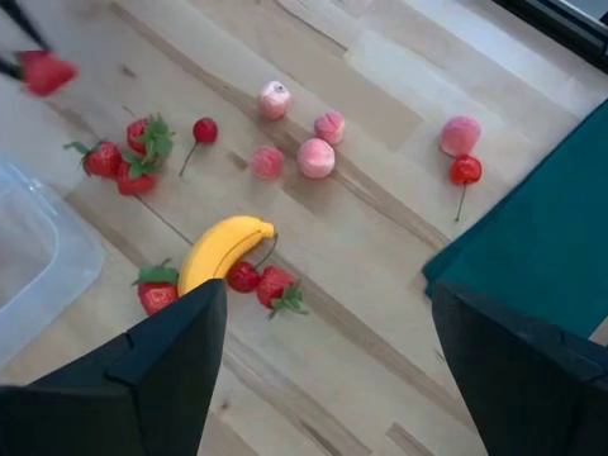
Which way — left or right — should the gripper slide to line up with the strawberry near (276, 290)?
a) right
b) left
b) left
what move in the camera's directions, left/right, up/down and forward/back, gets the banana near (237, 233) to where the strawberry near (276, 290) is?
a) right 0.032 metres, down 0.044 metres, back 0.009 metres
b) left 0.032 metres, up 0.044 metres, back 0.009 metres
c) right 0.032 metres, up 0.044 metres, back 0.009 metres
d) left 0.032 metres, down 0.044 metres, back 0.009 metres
a) right 0.032 metres, down 0.044 metres, back 0.009 metres
